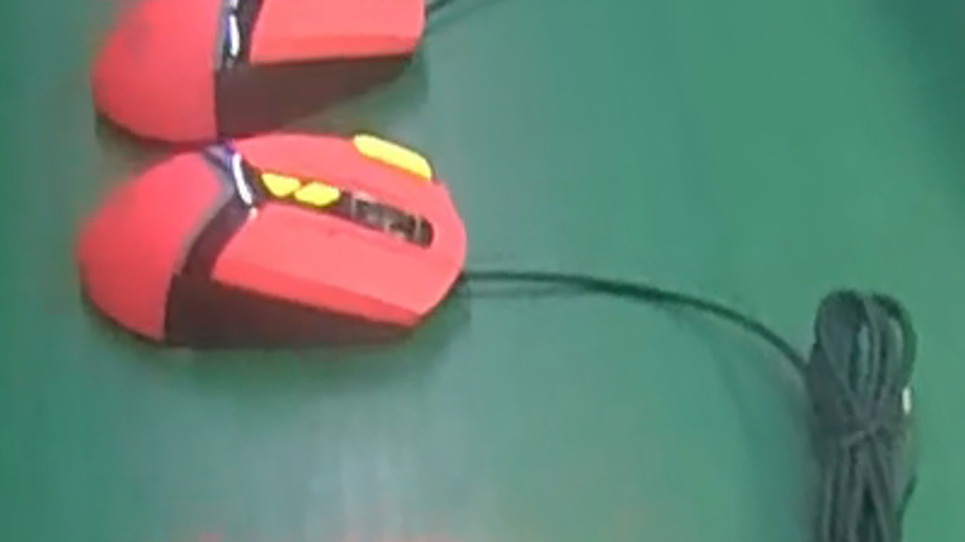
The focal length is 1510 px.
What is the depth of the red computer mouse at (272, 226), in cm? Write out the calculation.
Endpoints: (76, 251), (465, 226)
Actual size ~ 12.3 cm
Apparent size = sqrt((465 - 76)**2 + (251 - 226)**2) = 390 px
Depth = focal length * actual size / apparent size = 1510 * 12.3 / 390 = 47.6 cm
